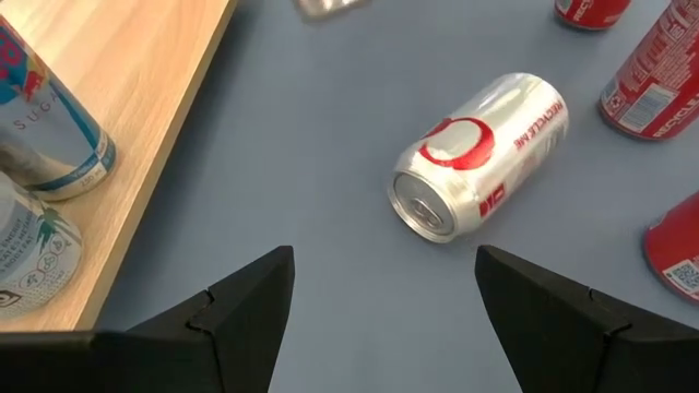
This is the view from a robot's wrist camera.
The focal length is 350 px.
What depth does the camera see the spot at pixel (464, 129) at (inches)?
8.2 in or so.
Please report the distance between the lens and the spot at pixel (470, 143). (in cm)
It's 20.2 cm away.
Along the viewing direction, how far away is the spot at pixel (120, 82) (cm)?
Close to 24.5 cm.
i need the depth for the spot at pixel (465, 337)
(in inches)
About 8.0 in.
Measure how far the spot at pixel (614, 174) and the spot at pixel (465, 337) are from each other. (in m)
roughly 0.178 m
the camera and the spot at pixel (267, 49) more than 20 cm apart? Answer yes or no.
yes
